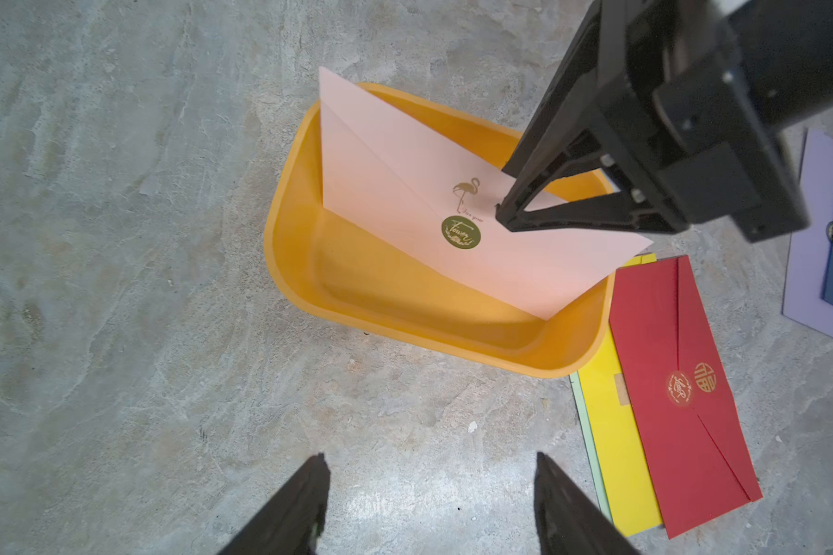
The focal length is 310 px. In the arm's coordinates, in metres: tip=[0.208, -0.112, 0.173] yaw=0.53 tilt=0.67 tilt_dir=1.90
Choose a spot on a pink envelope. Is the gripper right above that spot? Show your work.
Pink envelope: at (422, 182)
Where the gripper would land: (402, 393)
Gap right in the picture ≈ 0.008 m
Gap up in the picture ≈ 0.138 m
Picture right, in the arm's axes = (cos(yaw), sin(yaw)) = (cos(0.53), sin(0.53)) = (0.863, 0.506)
Picture up, in the arm's axes = (-sin(yaw), cos(yaw)) = (-0.506, 0.863)
Move = gap right · picture right + gap up · picture up = 0.008 · (0.863, 0.506) + 0.138 · (-0.506, 0.863) = (-0.063, 0.123) m
Target = tip + move = (0.208, -0.112) + (-0.063, 0.123) = (0.145, 0.011) m
Length of the move = √((-0.063)² + 0.123²) = 0.138 m
Lined up (within 0.02 m)? 0.138 ≥ 0.02, so no
